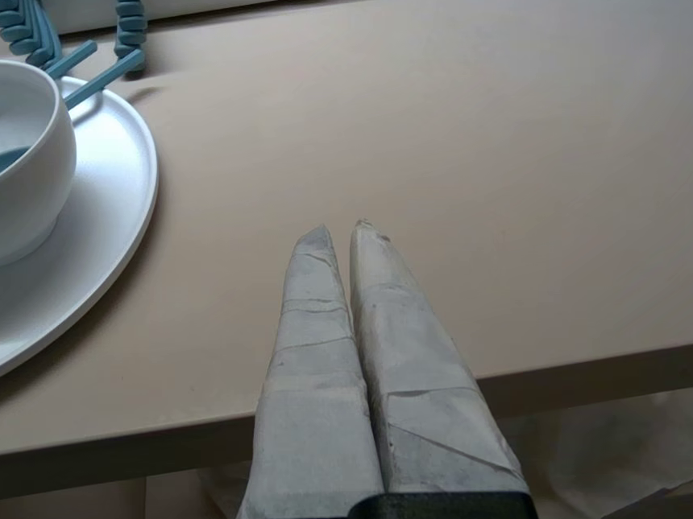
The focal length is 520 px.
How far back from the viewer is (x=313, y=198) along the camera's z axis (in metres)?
0.26

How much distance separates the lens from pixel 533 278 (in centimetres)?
22.7

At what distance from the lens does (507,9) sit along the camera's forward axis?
0.38m

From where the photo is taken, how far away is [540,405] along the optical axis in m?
0.22

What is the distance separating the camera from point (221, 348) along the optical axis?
0.675 ft

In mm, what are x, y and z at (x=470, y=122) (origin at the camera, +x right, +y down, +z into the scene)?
(69, -77, 299)

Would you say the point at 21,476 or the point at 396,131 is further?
the point at 396,131

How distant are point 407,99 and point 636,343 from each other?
18.4cm

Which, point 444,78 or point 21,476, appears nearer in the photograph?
point 21,476

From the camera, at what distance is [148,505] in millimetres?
593

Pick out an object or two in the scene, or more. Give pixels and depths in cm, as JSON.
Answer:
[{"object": "table", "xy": [513, 139], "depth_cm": 28.8}]

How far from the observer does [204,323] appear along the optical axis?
0.21m

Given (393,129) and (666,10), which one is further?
(666,10)

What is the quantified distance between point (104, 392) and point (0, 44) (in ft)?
1.08

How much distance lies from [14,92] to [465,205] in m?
0.23

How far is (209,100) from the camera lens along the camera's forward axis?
319 millimetres

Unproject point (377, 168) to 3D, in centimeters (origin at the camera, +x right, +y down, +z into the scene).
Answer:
(1.6, -4.8, 27.5)

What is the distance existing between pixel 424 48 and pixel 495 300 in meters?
0.21
